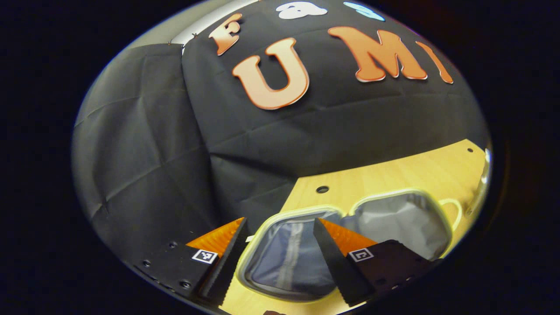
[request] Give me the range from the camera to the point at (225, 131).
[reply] Close to 67.2 cm.
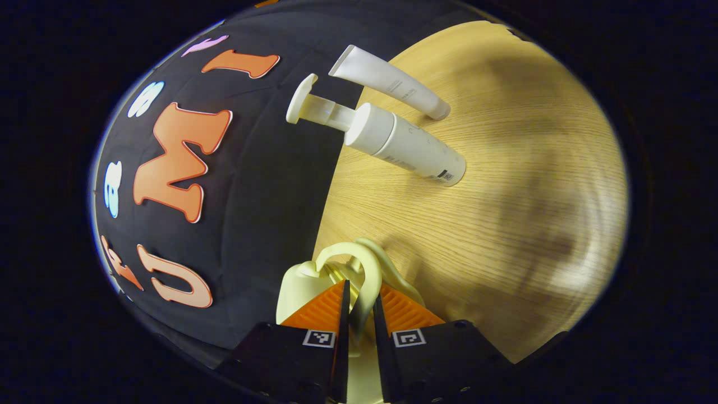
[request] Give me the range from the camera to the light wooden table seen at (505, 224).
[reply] Close to 11.1 cm.
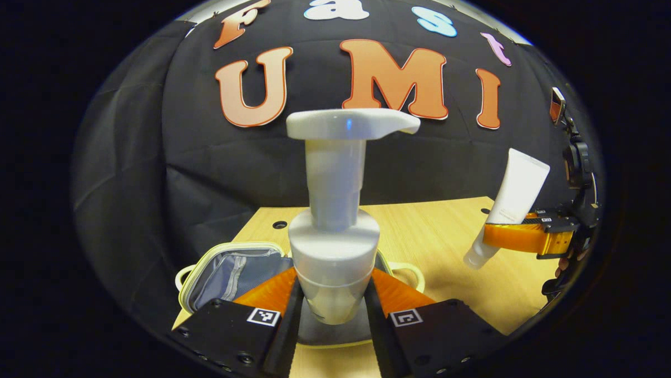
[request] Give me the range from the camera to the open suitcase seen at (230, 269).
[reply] Close to 37.1 cm.
